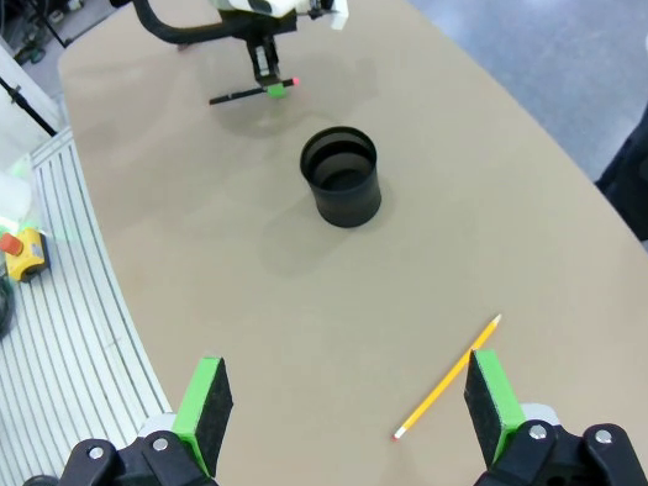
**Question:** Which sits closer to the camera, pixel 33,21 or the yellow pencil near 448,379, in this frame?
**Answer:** the yellow pencil near 448,379

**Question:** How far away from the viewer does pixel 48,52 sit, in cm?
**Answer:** about 231.0 cm

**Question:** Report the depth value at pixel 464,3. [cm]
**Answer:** about 192.3 cm

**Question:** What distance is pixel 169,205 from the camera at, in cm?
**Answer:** about 60.0 cm

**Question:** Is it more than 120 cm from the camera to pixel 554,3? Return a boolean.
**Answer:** true

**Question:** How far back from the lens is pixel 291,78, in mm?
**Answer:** about 616 mm

